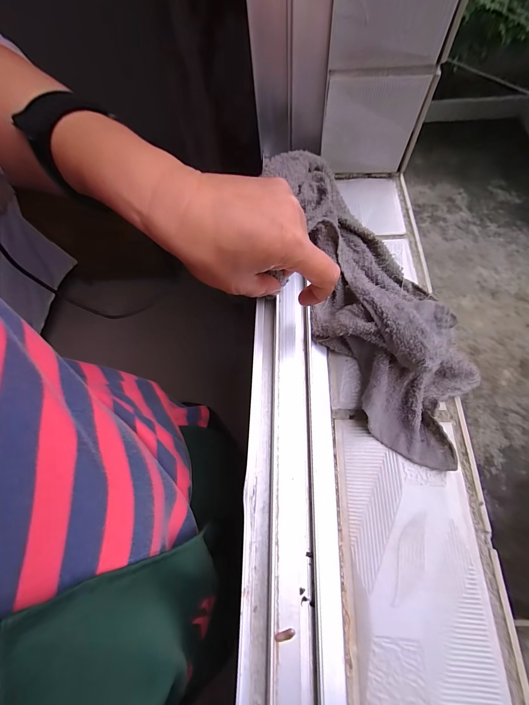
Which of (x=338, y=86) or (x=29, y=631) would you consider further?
(x=338, y=86)

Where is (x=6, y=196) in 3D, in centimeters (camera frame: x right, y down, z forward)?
(-98.3, -59.4, 114.2)

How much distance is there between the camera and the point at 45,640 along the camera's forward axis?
129mm

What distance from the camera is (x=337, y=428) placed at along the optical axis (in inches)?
10.46

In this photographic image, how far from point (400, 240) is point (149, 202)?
28.2cm

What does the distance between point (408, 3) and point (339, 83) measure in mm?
71

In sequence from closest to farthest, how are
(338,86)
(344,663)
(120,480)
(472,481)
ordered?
(120,480), (344,663), (472,481), (338,86)

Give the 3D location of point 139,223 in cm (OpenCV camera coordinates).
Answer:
(-7.9, -8.1, 18.8)

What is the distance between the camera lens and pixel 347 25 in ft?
0.846

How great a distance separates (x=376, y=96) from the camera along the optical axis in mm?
307

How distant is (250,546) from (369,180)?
1.393ft

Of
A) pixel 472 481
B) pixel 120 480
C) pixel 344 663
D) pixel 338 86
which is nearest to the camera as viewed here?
pixel 120 480

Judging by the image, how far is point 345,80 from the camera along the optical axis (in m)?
0.298

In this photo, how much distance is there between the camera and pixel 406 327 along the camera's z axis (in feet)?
0.765

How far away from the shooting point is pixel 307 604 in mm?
205

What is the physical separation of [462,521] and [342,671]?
13.3 cm

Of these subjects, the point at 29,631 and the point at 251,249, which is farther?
the point at 251,249

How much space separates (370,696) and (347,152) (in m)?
0.495

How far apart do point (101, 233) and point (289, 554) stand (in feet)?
4.540

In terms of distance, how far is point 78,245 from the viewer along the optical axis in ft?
4.275

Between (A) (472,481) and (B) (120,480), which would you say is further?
(A) (472,481)

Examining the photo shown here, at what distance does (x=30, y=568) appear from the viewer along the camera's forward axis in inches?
5.17

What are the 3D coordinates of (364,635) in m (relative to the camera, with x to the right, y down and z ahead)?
(0.069, 0.194, 0.206)
